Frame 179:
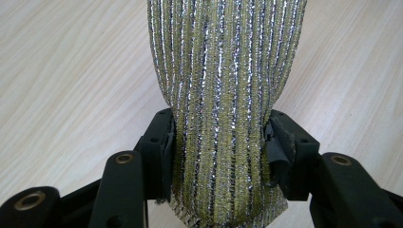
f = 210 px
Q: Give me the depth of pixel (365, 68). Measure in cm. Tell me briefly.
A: The depth of pixel (365, 68) is 19.2 cm.
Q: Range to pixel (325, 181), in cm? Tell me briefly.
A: The picture puts pixel (325, 181) at a depth of 6.2 cm.
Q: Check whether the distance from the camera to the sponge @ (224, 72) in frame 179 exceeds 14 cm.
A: No
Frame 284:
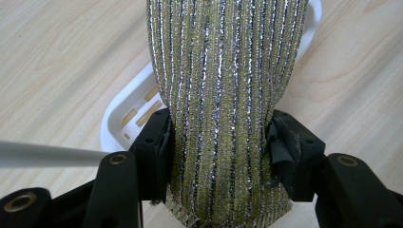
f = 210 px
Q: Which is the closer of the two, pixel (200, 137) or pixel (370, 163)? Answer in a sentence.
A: Looking at pixel (200, 137) and pixel (370, 163), what sits nearer the lens is pixel (200, 137).
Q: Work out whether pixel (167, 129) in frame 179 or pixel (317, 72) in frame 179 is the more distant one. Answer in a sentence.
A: Given pixel (167, 129) in frame 179 and pixel (317, 72) in frame 179, the farther one from the lens is pixel (317, 72) in frame 179.
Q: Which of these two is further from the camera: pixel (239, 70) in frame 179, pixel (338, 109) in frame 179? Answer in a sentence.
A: For pixel (239, 70) in frame 179 versus pixel (338, 109) in frame 179, the deeper object is pixel (338, 109) in frame 179.
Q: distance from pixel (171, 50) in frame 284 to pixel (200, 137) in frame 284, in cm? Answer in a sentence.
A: The real-world distance between pixel (171, 50) in frame 284 and pixel (200, 137) in frame 284 is approximately 3.7 cm.
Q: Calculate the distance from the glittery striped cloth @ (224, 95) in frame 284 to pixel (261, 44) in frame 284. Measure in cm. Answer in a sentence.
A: Measured point to point, the glittery striped cloth @ (224, 95) in frame 284 and pixel (261, 44) in frame 284 are 2.4 cm apart.
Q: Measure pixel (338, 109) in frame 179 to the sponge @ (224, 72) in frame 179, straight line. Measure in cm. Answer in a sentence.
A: From pixel (338, 109) in frame 179 to the sponge @ (224, 72) in frame 179 it is 15.5 cm.
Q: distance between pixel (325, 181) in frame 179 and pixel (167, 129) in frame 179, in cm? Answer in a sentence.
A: The distance separating pixel (325, 181) in frame 179 and pixel (167, 129) in frame 179 is roughly 5.8 cm.
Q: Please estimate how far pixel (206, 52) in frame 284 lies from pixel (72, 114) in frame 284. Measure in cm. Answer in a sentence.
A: Pixel (206, 52) in frame 284 and pixel (72, 114) in frame 284 are 13.5 cm apart.
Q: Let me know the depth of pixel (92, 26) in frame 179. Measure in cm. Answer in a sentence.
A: By my estimate, pixel (92, 26) in frame 179 is 21.3 cm from the camera.
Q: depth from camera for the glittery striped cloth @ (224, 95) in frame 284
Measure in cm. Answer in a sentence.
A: In camera coordinates, the glittery striped cloth @ (224, 95) in frame 284 has a depth of 7.8 cm.
